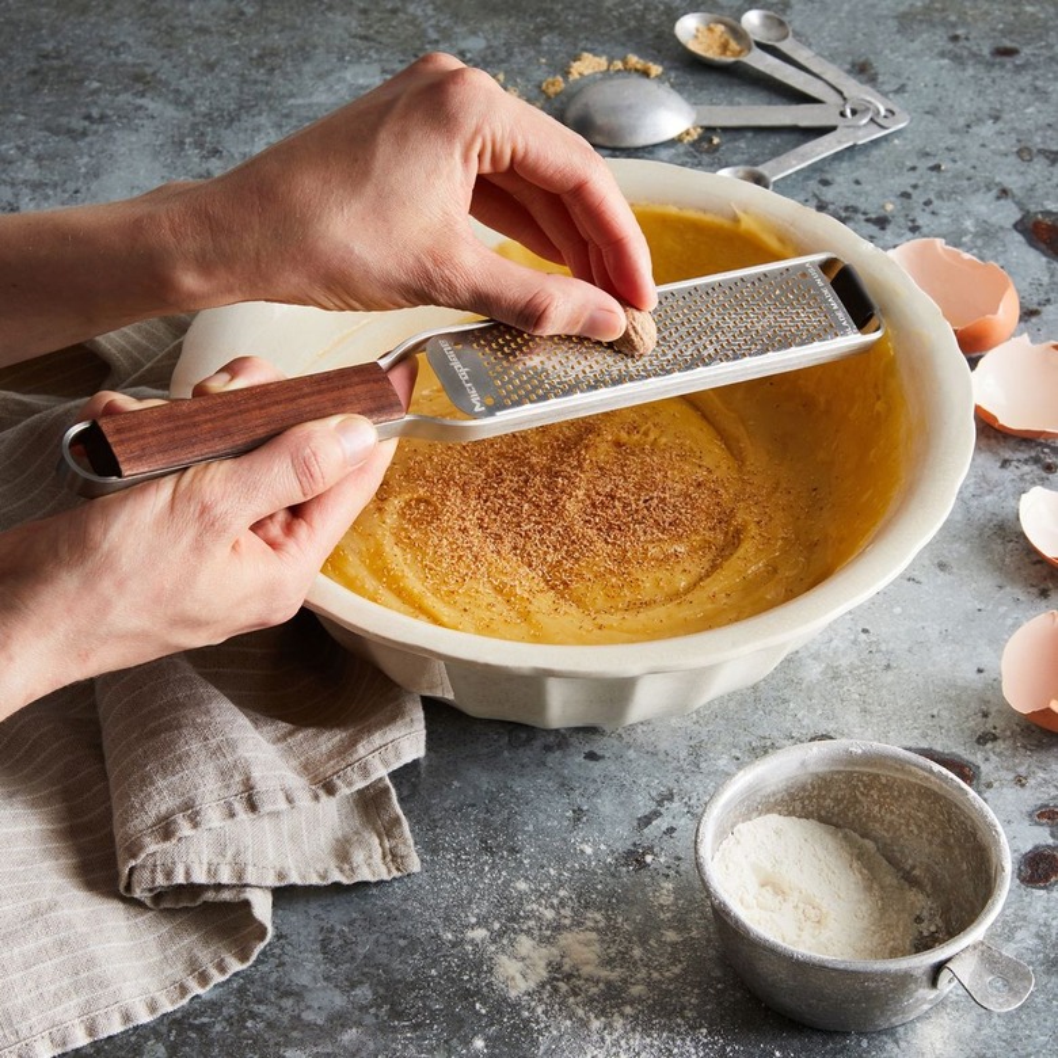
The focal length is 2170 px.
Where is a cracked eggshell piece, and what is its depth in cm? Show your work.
Pixel: (963, 292)
Edge pixels: (908, 242), (1011, 334)
Span in the image = √((1011 - 908)² + (334 - 242)²) = 138 px
Actual span ≈ 5.5 cm
Depth = focal length · actual span / span in the image = 2170 · 5.5 / 138 = 86.5 cm
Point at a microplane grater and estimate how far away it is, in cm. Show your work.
Pixel: (507, 376)
Edge pixels: (60, 464), (874, 308)
Span in the image = √((874 - 60)² + (464 - 308)²) = 829 px
Actual span ≈ 27.4 cm
Depth = focal length · actual span / span in the image = 2170 · 27.4 / 829 = 71.7 cm
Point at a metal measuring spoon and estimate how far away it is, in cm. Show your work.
Pixel: (674, 114)
Edge pixels: (566, 111), (870, 117)
Span in the image = √((870 - 566)² + (117 - 111)²) = 304 px
Actual span ≈ 13.5 cm
Depth = focal length · actual span / span in the image = 2170 · 13.5 / 304 = 96.4 cm
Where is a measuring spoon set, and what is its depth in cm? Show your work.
Pixel: (762, 54)
Edge pixels: (570, 101), (904, 111)
Span in the image = √((904 - 570)² + (111 - 101)²) = 334 px
Actual span ≈ 14.9 cm
Depth = focal length · actual span / span in the image = 2170 · 14.9 / 334 = 96.8 cm
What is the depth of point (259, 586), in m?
0.643
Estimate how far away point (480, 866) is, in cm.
70.0
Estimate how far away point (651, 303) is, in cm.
74.1
